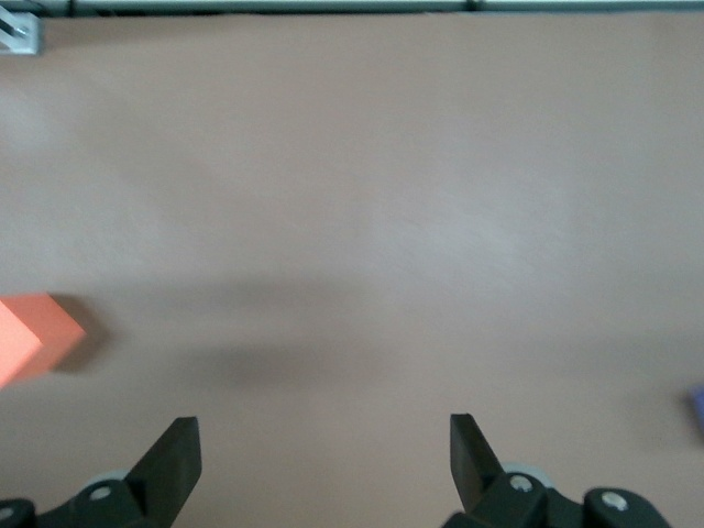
### How far is the orange block at pixel (28, 337) from my fingertips?
roughly 36.5 cm

